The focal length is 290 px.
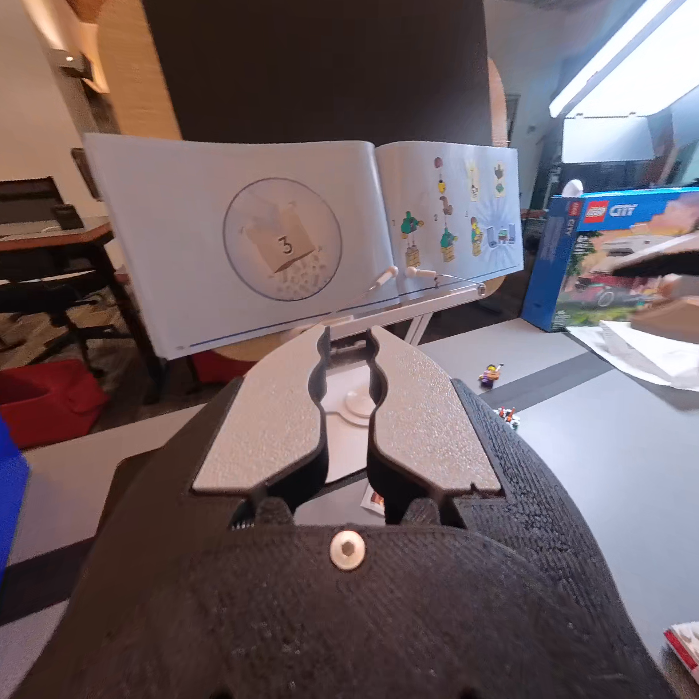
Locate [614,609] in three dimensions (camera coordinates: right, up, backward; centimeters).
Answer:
(4.2, -4.1, -4.7)

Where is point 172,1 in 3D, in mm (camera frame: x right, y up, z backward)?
(-103, 203, -171)

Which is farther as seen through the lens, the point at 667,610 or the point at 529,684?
the point at 667,610

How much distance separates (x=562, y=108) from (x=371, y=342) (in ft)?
2.014

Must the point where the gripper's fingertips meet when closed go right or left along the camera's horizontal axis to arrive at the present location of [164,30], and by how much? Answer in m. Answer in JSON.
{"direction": "left", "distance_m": 0.108}

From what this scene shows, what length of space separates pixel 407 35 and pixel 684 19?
1.318 feet

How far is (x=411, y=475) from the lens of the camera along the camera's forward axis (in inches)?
2.60

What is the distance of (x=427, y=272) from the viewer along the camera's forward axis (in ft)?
0.851

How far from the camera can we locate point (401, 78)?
239 mm

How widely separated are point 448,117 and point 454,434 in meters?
0.305

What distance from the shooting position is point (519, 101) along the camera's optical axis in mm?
4763

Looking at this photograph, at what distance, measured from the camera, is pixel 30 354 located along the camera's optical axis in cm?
209.7

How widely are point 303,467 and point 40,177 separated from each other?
181.58 inches

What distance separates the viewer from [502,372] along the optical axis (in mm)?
441

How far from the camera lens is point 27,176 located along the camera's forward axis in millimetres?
2902

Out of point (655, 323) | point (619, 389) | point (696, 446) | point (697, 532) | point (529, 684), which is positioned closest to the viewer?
point (529, 684)

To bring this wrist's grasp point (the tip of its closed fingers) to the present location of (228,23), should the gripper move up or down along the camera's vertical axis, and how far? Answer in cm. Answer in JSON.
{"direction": "up", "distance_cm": 19.5}

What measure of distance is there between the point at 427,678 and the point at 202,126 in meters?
0.256

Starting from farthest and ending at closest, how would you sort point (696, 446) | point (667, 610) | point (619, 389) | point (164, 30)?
point (619, 389), point (696, 446), point (667, 610), point (164, 30)

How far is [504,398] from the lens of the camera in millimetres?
390

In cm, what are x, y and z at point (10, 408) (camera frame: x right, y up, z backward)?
(-139.5, -24.2, -120.6)

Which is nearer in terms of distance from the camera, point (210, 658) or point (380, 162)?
point (210, 658)

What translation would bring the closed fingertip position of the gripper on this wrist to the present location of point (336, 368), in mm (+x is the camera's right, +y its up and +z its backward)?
(-21, -39, -323)

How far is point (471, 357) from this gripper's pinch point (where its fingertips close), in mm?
391

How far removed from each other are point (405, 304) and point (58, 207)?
5.039 ft

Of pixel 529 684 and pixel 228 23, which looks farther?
pixel 228 23

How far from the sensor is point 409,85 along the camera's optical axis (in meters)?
0.243
